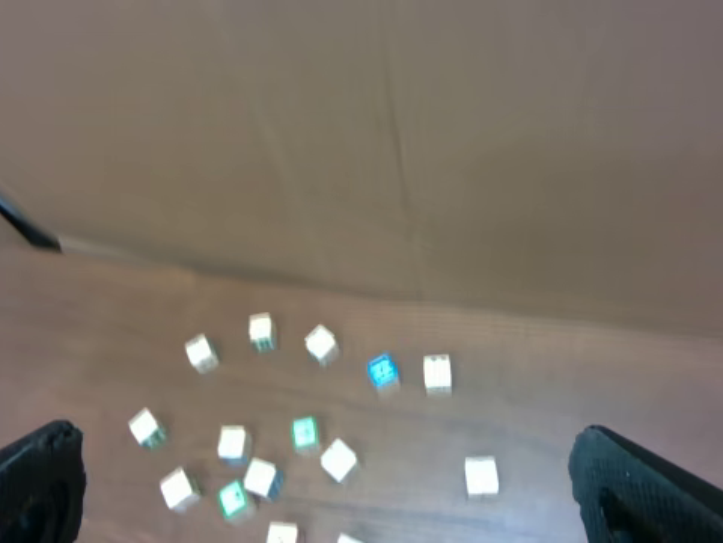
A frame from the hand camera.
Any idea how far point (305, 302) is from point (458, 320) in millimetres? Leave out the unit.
222

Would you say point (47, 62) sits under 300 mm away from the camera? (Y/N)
N

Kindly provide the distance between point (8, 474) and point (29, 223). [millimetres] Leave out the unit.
1076

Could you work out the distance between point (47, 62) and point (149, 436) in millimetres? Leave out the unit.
461

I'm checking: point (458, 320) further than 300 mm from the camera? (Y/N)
Y

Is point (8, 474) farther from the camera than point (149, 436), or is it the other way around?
point (149, 436)

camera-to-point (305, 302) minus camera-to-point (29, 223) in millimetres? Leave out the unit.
-224

